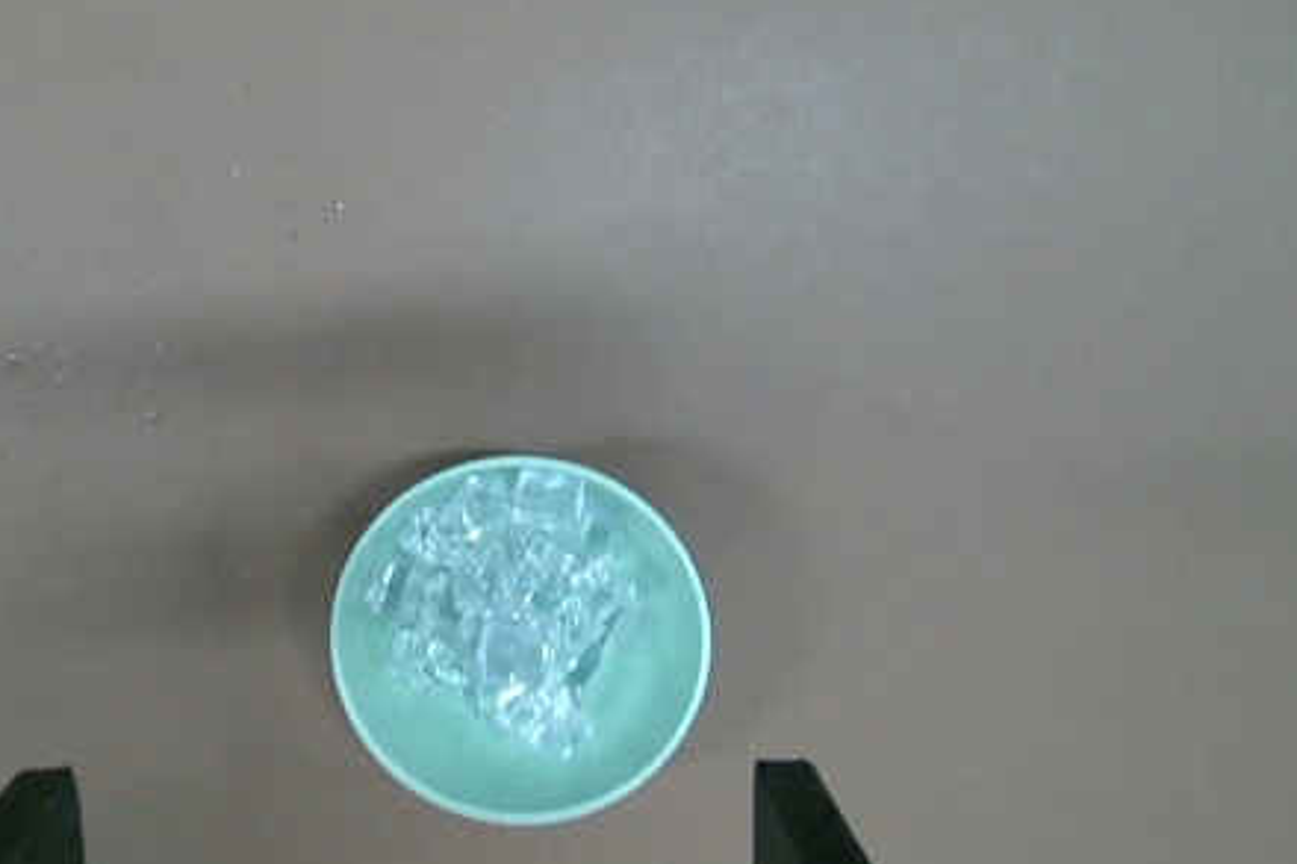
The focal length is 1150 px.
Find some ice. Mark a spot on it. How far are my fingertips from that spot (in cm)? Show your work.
Where the fingertips would meet: at (417, 786), depth ~ 16.4 cm
Ice: at (508, 620), depth ~ 42.8 cm
Ahead = object depth - fingertip depth = 42.8 - 16.4 = 26.4 cm
Right of the fingertips ~ 1.7 cm
Down from the fingertips ~ 3.4 cm
Distance = sqrt(ahead**2 + right**2 + down**2) = sqrt(26.4**2 + 1.7**2 + 3.4**2) = 26.7 cm
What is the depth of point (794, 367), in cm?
44.0
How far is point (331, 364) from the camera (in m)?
0.448
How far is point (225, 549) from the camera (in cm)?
45.9
